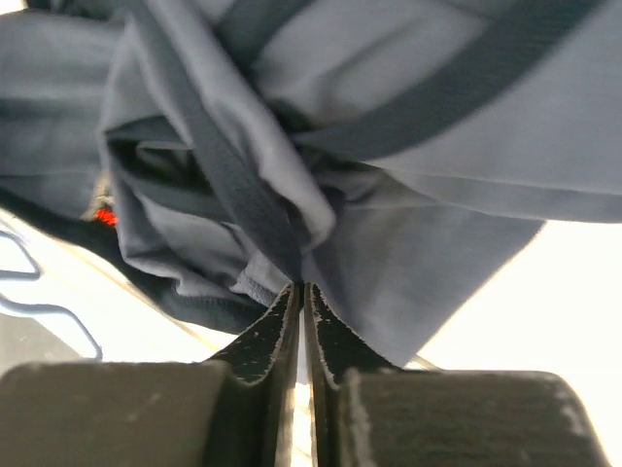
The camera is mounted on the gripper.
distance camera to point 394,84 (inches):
4.5
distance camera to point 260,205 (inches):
5.2
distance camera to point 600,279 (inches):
6.0
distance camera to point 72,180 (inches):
8.2
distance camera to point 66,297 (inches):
12.0
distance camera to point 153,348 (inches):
10.9
